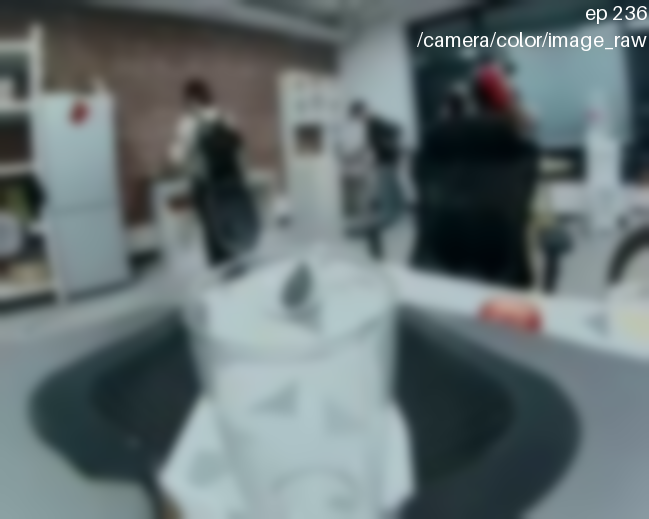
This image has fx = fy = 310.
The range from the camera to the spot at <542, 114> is 291 centimetres.
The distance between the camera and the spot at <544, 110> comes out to 287 centimetres.
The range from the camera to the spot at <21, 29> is 145 centimetres.
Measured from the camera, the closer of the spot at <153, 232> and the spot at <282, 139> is the spot at <153, 232>.
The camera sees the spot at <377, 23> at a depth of 345 centimetres.
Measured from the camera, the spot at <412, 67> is 360 centimetres away.
